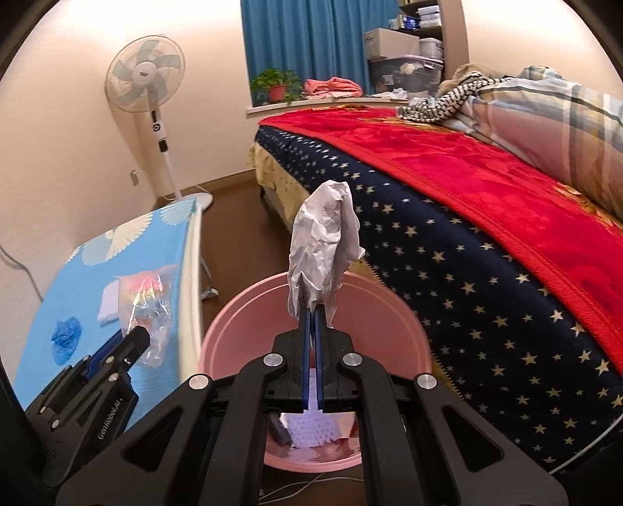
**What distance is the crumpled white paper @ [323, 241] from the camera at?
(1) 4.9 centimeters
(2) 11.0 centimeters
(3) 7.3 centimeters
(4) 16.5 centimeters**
(2)

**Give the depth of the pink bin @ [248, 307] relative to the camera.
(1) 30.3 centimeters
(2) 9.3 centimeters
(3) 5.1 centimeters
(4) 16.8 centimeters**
(1)

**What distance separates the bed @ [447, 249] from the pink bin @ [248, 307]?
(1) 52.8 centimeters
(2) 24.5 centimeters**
(2)

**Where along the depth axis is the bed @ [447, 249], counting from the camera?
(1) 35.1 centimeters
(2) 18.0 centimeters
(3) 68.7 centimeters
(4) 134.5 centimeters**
(2)

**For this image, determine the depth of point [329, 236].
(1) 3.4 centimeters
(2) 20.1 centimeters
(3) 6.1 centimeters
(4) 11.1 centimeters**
(4)

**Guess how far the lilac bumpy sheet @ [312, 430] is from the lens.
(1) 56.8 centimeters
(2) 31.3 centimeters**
(2)

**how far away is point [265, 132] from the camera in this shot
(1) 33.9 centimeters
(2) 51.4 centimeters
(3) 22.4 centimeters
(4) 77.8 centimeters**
(4)

